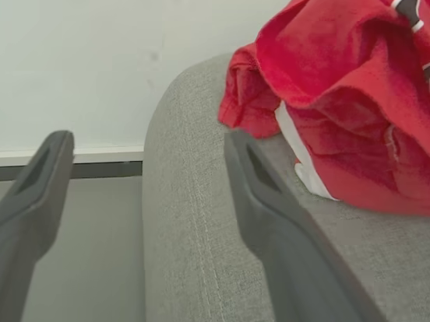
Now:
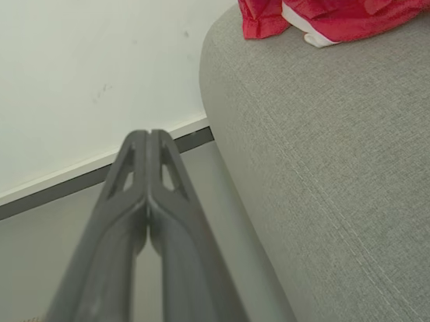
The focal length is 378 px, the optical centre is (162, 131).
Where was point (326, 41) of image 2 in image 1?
[323, 192]
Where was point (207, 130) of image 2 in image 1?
[140, 167]
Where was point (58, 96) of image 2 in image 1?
out of view
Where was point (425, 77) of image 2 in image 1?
out of view
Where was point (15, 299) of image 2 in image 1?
out of view
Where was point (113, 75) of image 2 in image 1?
[54, 71]
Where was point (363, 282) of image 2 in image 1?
out of view
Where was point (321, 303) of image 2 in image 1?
out of view
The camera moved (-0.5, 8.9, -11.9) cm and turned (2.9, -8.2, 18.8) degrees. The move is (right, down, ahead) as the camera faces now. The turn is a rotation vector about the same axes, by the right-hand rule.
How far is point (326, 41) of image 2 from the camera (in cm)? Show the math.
Same point in image 1: (323, 192)
Lens distortion: small
Without the rotation = (323, 192) rotated by (-2.9, 8.2, -18.8) degrees = (408, 148)
Parallax in y = 148 - 41 = 107 px
Pixels from centre = 148 - 131 = 17 px
Depth = (focal length · move down - pixels from centre · move ahead) / parallax = (378 · 8.9 - 17 · (-11.9)) / 107 = (3364.2 - (-202.3)) / 107 = 3566.5 / 107 = 33.3 cm
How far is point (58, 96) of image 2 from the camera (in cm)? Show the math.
Same point in image 1: out of view, so can't triangulate
Depth ≈ 72.6 cm
